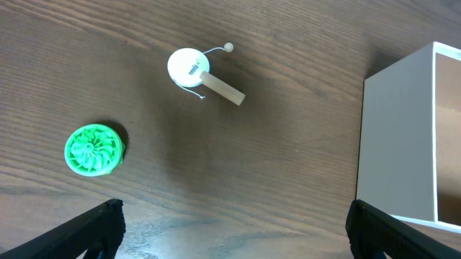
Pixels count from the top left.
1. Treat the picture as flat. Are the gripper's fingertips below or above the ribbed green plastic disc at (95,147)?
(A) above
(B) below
B
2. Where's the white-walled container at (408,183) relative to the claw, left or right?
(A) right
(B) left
A
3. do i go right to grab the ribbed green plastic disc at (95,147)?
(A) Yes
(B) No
B
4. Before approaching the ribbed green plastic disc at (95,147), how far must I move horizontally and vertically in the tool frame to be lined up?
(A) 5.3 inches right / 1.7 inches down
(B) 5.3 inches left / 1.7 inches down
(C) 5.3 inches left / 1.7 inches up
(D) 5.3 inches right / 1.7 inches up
B
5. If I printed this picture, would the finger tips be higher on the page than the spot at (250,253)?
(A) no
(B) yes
B
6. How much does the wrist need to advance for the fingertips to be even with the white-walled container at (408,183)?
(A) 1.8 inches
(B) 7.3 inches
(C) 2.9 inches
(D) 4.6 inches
D
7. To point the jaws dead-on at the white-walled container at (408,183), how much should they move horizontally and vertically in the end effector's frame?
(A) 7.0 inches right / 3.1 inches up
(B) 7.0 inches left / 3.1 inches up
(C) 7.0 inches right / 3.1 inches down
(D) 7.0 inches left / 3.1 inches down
C
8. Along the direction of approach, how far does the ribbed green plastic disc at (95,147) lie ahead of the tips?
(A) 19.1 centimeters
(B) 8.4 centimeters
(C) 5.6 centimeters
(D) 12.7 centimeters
D
